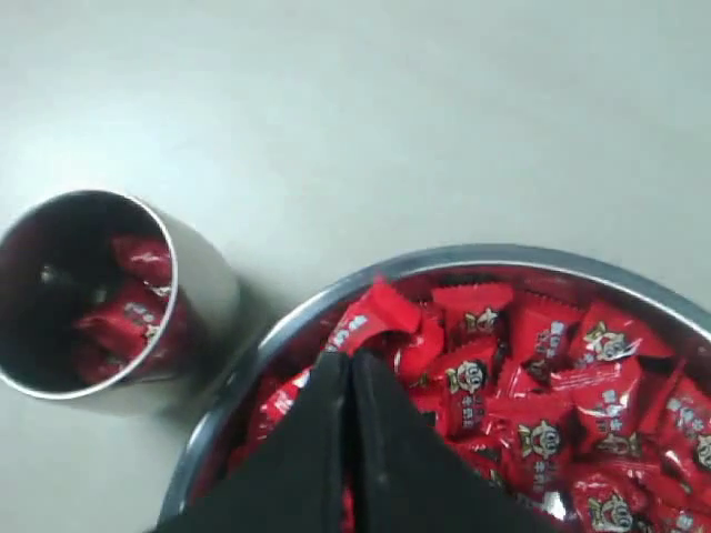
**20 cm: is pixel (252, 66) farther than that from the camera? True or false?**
True

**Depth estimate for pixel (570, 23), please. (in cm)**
Approximately 25.6 cm

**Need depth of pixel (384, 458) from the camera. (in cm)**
Approximately 7.6 cm

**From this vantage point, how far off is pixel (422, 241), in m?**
Approximately 0.239 m

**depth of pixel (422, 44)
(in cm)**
Approximately 26.2 cm

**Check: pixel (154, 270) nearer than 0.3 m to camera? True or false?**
True

